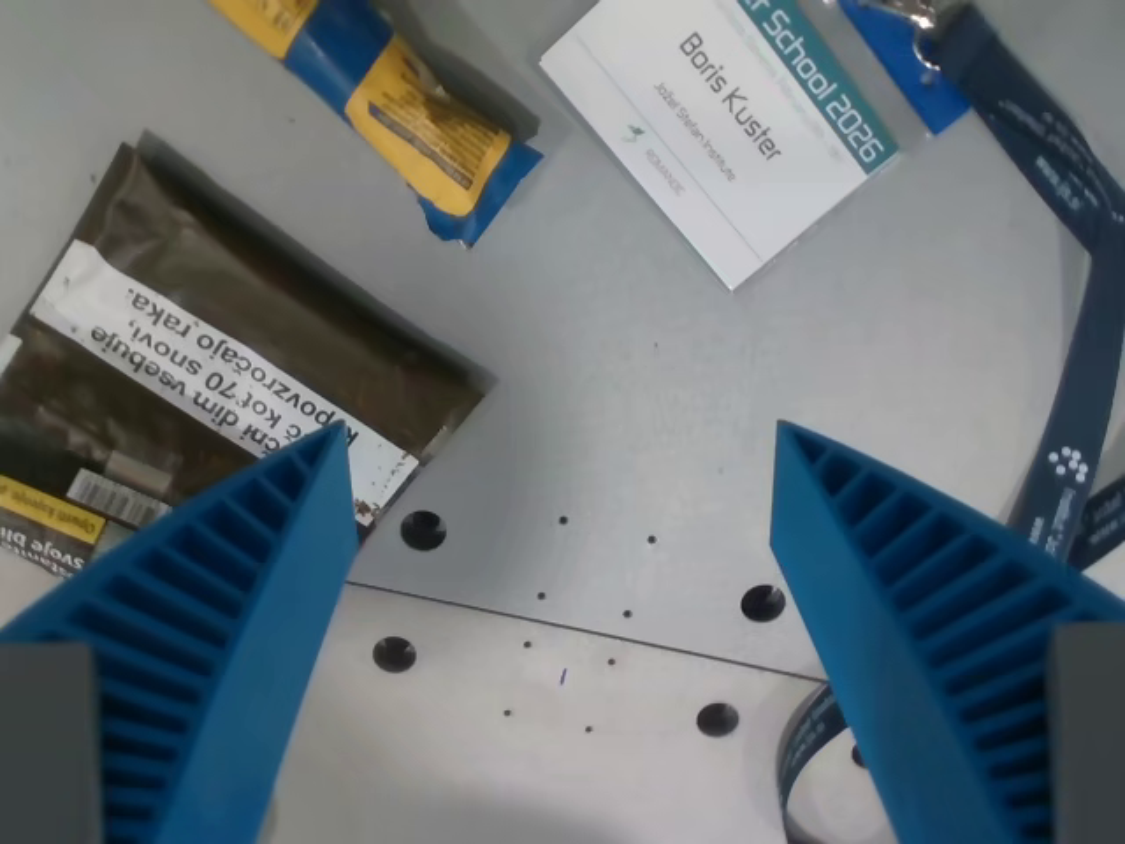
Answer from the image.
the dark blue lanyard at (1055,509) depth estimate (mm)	399
